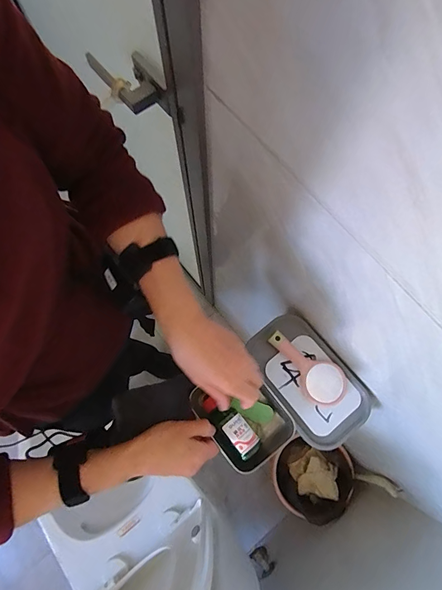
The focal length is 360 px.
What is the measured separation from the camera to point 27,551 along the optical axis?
1.132 m

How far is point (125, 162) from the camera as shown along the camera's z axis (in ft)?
1.261

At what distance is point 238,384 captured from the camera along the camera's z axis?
0.406 m

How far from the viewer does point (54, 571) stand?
43.86 inches

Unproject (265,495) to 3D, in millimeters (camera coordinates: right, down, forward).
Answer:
(142, 640, 1136)

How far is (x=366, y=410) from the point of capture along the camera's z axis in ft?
1.822

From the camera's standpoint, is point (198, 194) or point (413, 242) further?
point (198, 194)

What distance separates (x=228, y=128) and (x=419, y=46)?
24.3cm

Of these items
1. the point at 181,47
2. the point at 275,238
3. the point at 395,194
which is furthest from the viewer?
the point at 275,238

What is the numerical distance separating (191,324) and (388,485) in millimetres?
738

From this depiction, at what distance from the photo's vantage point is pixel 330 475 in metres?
1.030

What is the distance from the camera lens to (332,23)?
21.5 cm

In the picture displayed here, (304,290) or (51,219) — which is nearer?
(51,219)

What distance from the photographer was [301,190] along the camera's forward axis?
0.366 m

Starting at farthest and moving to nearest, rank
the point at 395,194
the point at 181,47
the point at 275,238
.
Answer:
the point at 275,238, the point at 181,47, the point at 395,194

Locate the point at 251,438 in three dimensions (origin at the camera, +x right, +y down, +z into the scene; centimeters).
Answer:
(4.2, 19.6, 48.5)

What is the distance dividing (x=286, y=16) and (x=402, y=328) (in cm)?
30.2

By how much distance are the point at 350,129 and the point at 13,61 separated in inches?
9.29

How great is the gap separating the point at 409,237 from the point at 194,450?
33.7 cm

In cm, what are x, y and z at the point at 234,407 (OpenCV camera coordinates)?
(1.9, 16.3, 51.9)

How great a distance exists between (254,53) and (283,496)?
1055 mm

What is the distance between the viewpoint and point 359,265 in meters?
0.365

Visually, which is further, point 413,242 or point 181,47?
point 181,47
